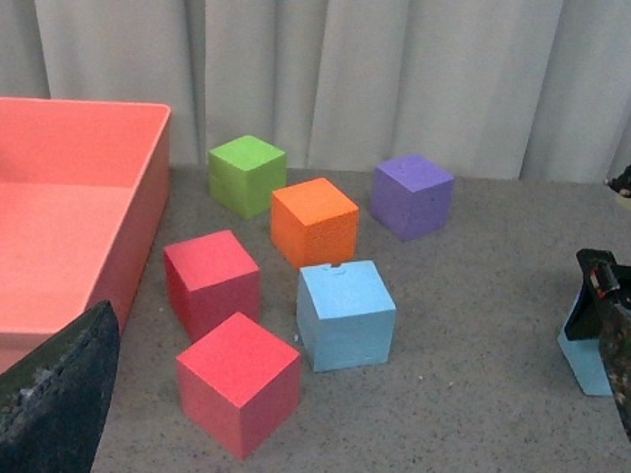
Query: What's the camera depth reading for the point at x=578, y=36?
Result: 64.8 centimeters
Query: what is distance of the point at x=562, y=171 to the camera
Result: 74.3 centimeters
Query: Using depth, how far is the point at x=565, y=29 from the point at x=436, y=15?
Result: 15.4 centimeters
